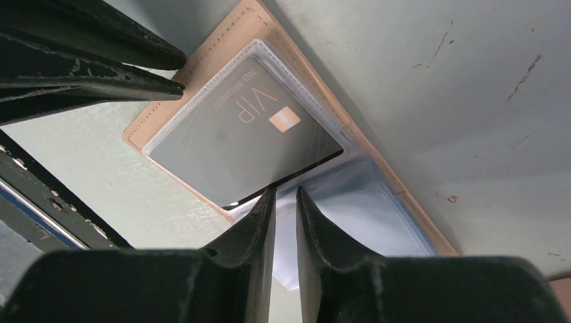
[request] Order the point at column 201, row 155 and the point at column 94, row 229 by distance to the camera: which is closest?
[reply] the point at column 201, row 155
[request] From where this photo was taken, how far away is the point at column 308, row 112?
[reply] 11.3 centimeters
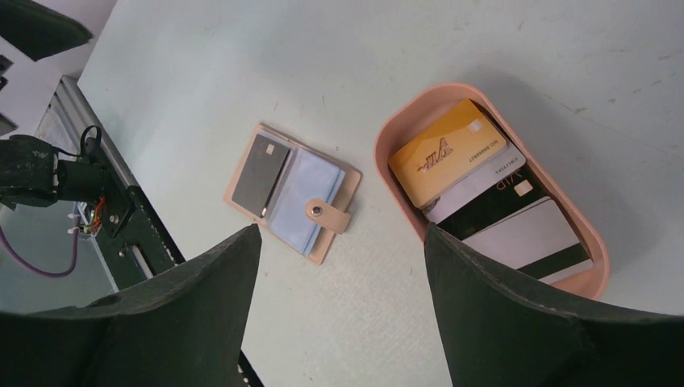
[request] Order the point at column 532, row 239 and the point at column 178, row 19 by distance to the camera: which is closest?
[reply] the point at column 532, row 239
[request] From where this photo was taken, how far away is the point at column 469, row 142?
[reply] 27.5 centimeters
